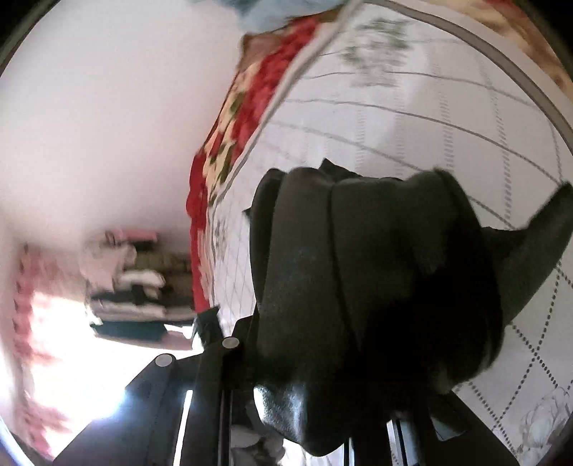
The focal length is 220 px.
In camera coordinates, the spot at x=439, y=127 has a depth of 125 mm.
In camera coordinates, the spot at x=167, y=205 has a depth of 1459 mm.
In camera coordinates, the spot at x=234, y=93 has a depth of 654 mm.
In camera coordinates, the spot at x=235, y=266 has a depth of 461 mm.
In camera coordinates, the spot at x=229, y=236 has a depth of 510 mm.
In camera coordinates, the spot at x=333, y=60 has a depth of 227 mm.
